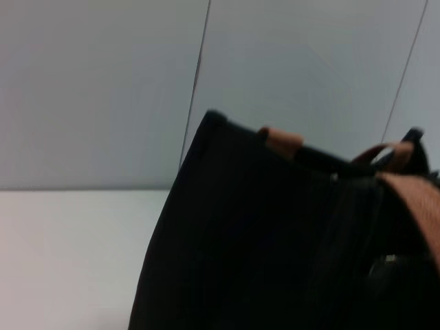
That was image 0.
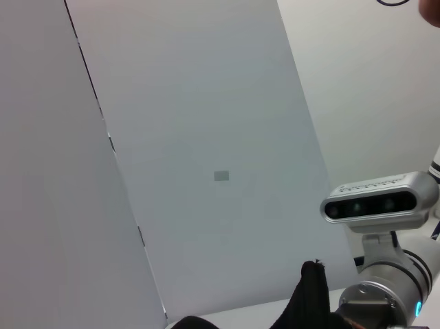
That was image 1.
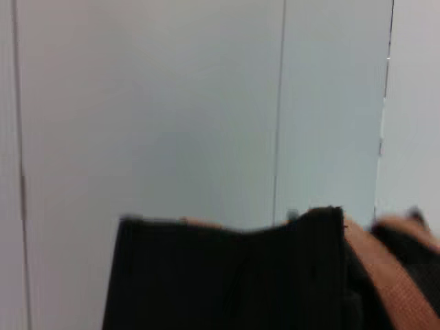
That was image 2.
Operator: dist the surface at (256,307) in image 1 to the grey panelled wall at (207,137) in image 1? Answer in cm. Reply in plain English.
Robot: The straight-line distance between the surface at (256,307) in image 1 and the grey panelled wall at (207,137) in image 1 is 34.7 centimeters.
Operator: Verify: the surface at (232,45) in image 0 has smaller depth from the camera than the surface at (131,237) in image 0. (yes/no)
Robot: no
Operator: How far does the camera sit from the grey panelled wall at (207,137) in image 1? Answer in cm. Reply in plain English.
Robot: The distance between the lens and the grey panelled wall at (207,137) in image 1 is 84.2 centimeters.
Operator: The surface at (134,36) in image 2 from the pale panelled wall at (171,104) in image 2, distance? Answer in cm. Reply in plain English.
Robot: The actual distance between the surface at (134,36) in image 2 and the pale panelled wall at (171,104) in image 2 is close to 9.1 centimeters.
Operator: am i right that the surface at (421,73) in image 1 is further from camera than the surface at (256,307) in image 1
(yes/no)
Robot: yes
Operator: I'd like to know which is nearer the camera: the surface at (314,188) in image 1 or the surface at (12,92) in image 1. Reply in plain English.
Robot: Looking at the surface at (314,188) in image 1 and the surface at (12,92) in image 1, what sits nearer the lens is the surface at (12,92) in image 1.
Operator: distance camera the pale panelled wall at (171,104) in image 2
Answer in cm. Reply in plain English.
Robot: The pale panelled wall at (171,104) in image 2 is at a depth of 52.3 centimeters.
